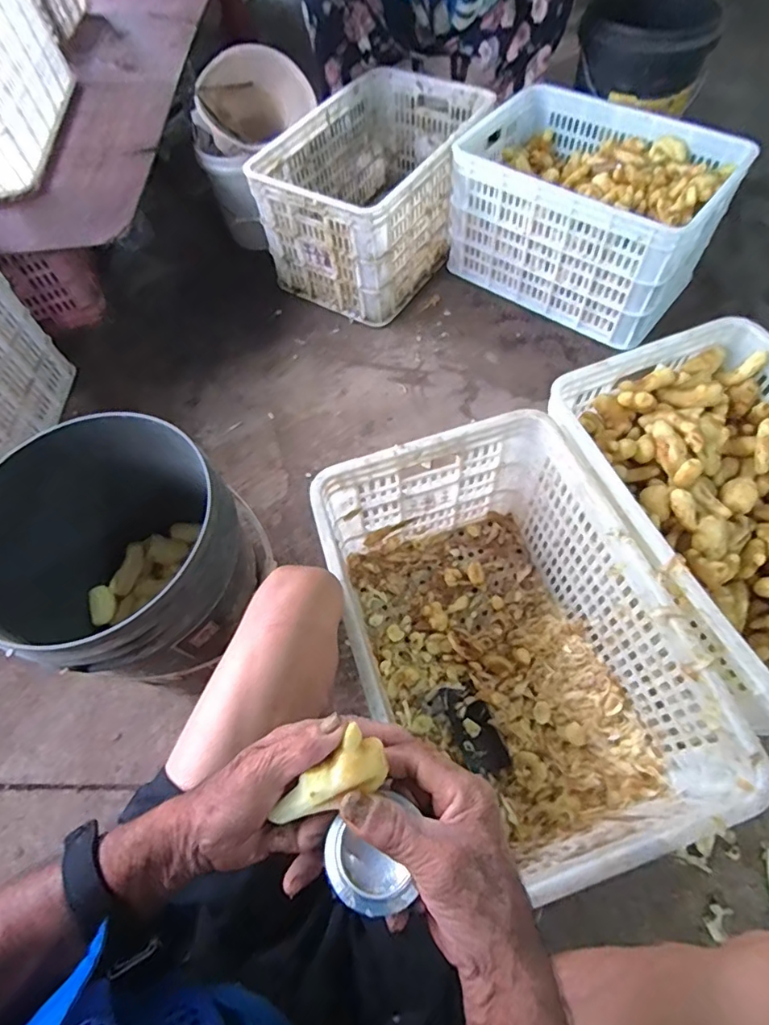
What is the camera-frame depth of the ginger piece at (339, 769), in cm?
32.0
